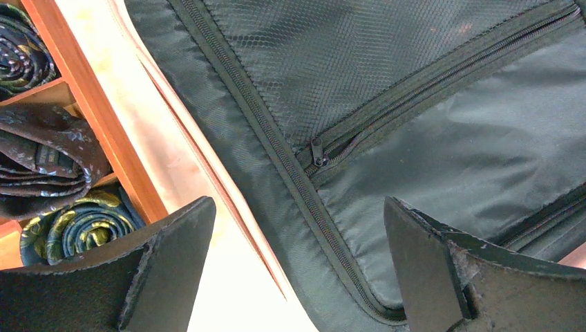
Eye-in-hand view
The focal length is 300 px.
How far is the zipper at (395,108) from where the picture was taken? 0.263 m.
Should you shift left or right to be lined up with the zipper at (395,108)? Right.
